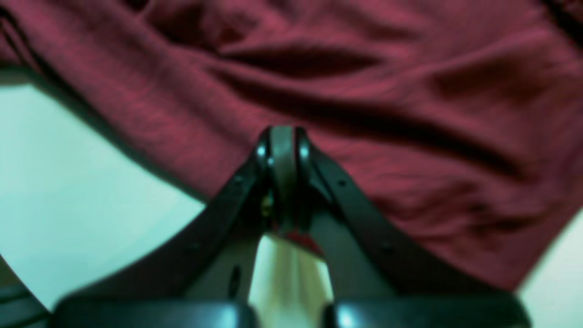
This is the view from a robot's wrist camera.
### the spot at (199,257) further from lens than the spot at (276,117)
no

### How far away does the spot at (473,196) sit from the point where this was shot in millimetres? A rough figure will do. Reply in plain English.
The depth at the spot at (473,196) is 143 millimetres.

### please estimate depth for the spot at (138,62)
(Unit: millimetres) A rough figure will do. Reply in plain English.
The spot at (138,62) appears at a camera distance of 143 millimetres.

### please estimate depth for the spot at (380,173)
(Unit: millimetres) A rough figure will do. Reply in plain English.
The image puts the spot at (380,173) at a depth of 144 millimetres.

